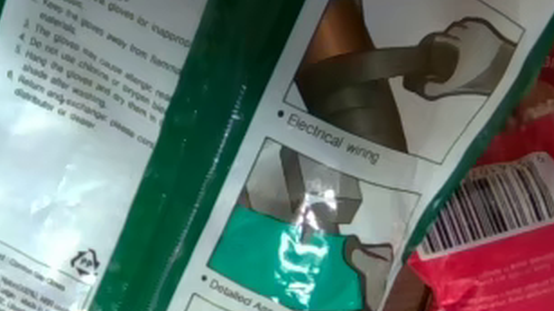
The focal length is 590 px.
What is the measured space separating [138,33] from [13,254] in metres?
0.074

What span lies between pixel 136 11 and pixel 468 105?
8.3cm

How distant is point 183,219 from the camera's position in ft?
0.486

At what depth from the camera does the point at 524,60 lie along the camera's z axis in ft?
0.473

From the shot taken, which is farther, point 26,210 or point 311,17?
point 26,210

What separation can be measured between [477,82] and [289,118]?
46 millimetres

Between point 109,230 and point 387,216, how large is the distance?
0.073 metres

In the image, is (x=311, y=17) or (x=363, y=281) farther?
(x=363, y=281)

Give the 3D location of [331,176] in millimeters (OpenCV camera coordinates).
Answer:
(13, 5, 144)

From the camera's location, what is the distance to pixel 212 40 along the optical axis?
0.445 feet

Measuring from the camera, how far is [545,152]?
167mm

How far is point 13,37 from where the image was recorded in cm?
14.7

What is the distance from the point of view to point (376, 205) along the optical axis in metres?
0.148

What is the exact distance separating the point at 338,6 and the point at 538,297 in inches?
3.74

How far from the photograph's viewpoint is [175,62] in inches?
5.45

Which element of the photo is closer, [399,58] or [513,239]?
[399,58]

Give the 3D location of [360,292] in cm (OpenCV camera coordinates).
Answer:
(2.1, 3.6, 15.4)

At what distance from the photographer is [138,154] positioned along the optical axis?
0.146m

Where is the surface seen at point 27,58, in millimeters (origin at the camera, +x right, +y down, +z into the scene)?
(-64, -25, 147)

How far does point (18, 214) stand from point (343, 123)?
0.303 ft

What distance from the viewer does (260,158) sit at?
14.2 cm
